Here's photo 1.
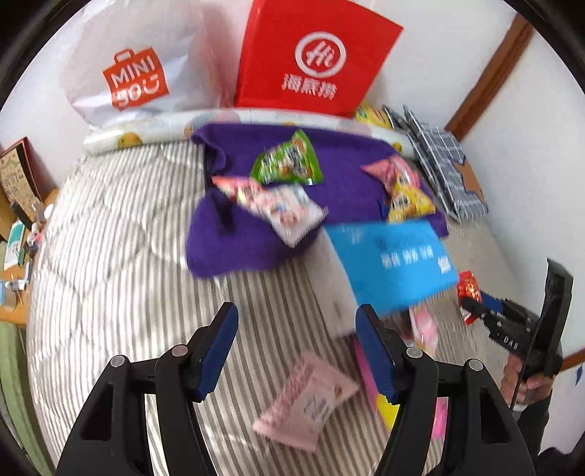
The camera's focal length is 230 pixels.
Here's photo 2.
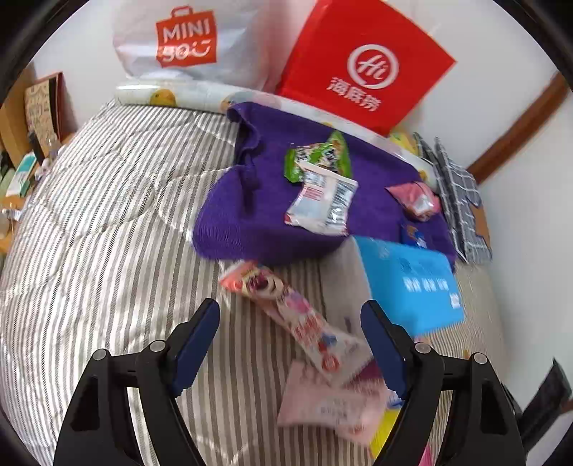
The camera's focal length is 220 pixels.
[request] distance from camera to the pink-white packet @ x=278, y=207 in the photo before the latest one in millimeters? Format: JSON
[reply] {"result_mm": 198}
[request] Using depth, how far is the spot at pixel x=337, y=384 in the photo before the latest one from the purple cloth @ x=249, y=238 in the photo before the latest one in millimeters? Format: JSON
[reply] {"result_mm": 140}
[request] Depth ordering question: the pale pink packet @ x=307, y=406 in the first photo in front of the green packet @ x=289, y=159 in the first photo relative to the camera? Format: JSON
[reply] {"result": true}
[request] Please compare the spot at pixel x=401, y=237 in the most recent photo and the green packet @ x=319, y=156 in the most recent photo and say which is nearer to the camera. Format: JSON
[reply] {"result": "green packet @ x=319, y=156 in the most recent photo"}
